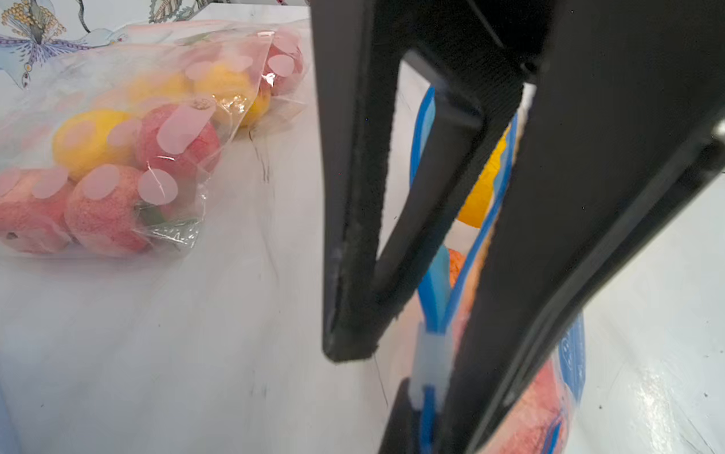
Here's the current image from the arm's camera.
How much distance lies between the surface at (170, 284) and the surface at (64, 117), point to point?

~15.7 centimetres

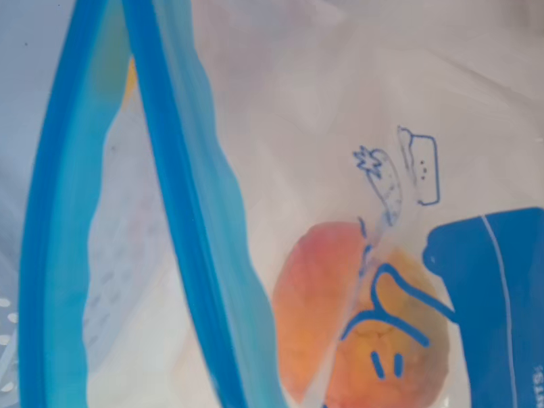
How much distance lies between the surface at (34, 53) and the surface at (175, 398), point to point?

~24.0 centimetres

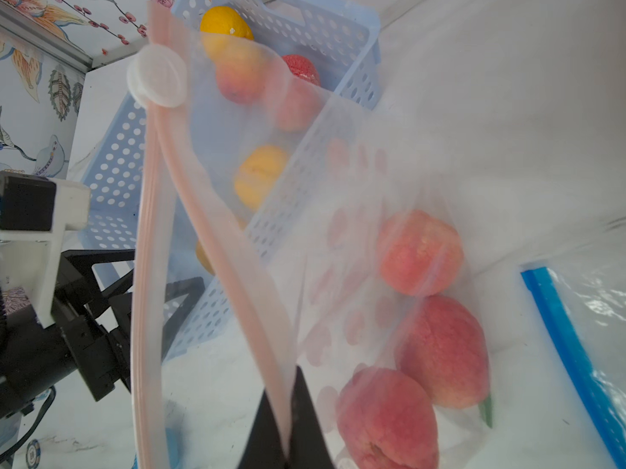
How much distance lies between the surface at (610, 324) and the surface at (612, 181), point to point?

~9.1 centimetres

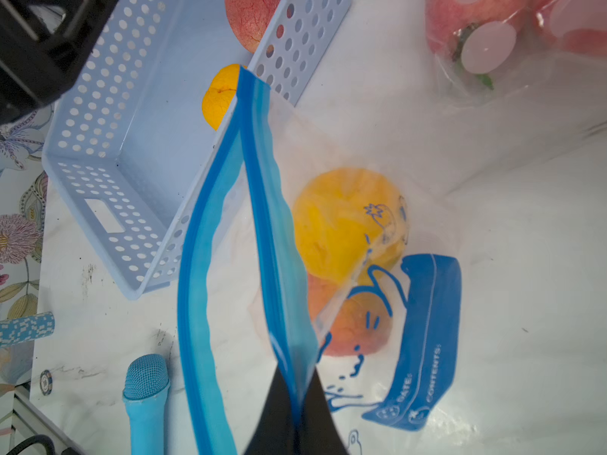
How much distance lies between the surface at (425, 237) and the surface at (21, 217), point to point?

~72.5 centimetres

